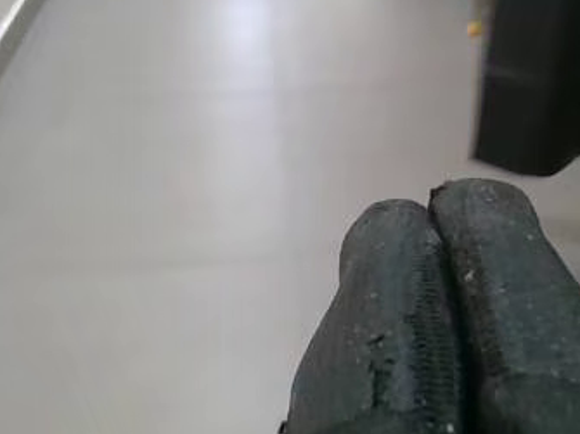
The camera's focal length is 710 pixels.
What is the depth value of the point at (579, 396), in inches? Close to 2in.
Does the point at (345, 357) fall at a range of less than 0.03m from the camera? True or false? false
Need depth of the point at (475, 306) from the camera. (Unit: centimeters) 7cm or so.
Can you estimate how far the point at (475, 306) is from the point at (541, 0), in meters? roughly 0.83m
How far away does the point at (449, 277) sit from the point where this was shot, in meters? I'd estimate 0.08m.
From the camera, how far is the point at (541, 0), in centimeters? Depth: 80cm.
